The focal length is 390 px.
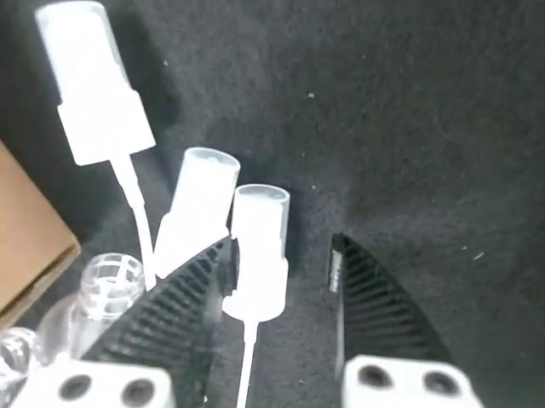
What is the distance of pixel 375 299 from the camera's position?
0.332ft

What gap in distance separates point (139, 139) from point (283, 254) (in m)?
0.057

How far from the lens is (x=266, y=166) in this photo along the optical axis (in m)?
0.127

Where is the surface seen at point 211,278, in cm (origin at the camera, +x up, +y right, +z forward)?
(-2.3, -1.6, 11.0)

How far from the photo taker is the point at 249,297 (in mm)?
121

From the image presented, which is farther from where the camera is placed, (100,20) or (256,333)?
(256,333)

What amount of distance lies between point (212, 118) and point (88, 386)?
0.080 m

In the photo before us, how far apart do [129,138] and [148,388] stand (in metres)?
0.064

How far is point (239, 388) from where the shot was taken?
0.541ft

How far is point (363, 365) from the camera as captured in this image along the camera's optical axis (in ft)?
0.260

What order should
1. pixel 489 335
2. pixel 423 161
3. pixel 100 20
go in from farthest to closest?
pixel 489 335
pixel 423 161
pixel 100 20

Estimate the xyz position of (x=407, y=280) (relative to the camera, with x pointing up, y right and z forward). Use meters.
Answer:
(-0.029, 0.051, 0.140)

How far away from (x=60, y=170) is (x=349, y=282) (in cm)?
10.2

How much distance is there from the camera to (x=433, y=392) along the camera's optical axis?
2.91 inches

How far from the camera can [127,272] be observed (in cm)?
12.9

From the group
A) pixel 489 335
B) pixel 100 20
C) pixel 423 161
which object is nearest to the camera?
pixel 100 20

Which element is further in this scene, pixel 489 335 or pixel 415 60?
pixel 489 335

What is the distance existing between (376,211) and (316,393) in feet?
0.283

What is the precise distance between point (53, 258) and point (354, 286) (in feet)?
0.326

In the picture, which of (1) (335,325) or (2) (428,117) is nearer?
(2) (428,117)

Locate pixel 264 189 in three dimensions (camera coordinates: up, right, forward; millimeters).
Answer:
(3, -1, 122)

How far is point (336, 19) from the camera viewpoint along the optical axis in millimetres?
109

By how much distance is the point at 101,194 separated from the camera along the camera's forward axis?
13.4 cm
